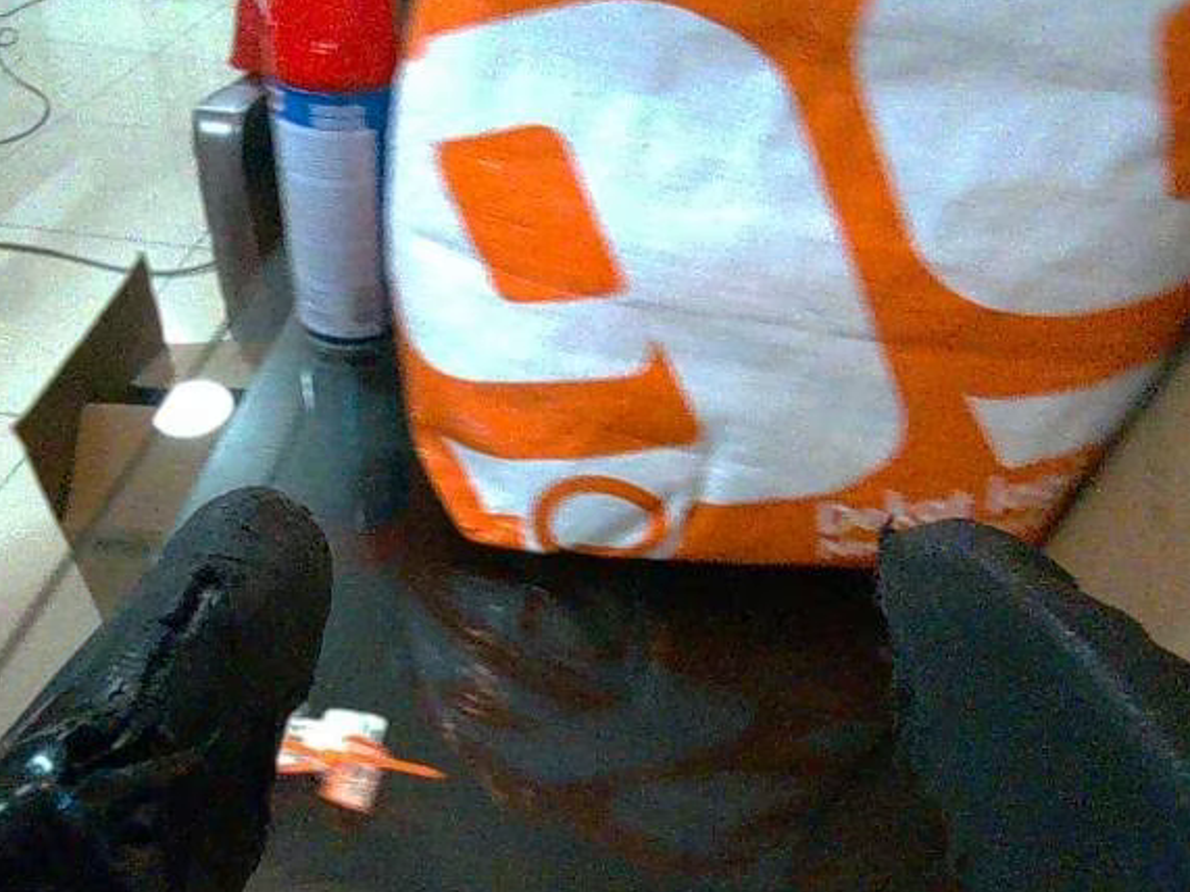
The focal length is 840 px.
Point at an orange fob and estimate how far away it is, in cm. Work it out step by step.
Position in the image: (351, 749)
Edge pixels: (335, 806), (384, 719)
Apparent span = √((384 - 335)² + (806 - 719)²) = 100 px
Actual span ≈ 3.5 cm
Distance from the camera = focal length × actual span / apparent span = 840 × 3.5 / 100 = 29.4 cm
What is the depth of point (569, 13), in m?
0.244
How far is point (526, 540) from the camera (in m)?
0.361
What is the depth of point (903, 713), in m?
0.096
